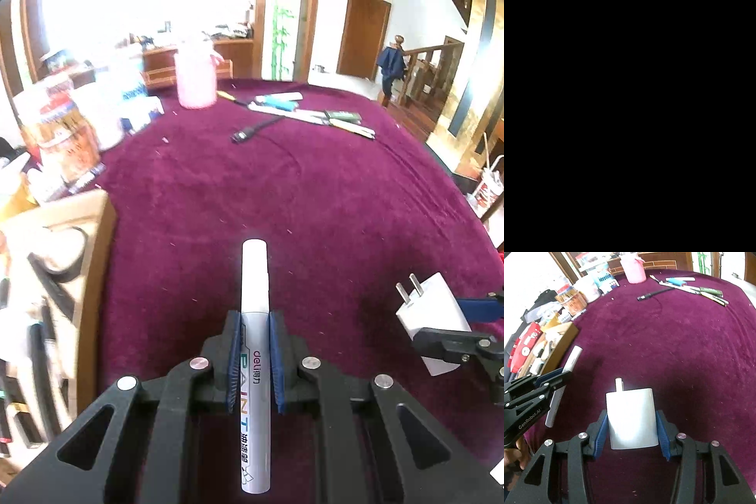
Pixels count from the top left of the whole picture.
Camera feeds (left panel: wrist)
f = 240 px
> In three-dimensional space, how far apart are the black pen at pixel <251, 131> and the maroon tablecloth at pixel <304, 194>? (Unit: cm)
About 15.9 cm.
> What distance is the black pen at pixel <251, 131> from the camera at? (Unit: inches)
About 13.7 in.
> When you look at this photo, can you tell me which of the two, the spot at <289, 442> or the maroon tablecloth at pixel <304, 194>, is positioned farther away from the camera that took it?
The maroon tablecloth at pixel <304, 194>.
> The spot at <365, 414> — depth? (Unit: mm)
About 61 mm.
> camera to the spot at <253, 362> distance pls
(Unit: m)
About 0.105 m.
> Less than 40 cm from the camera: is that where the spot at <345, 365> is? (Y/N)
Y.
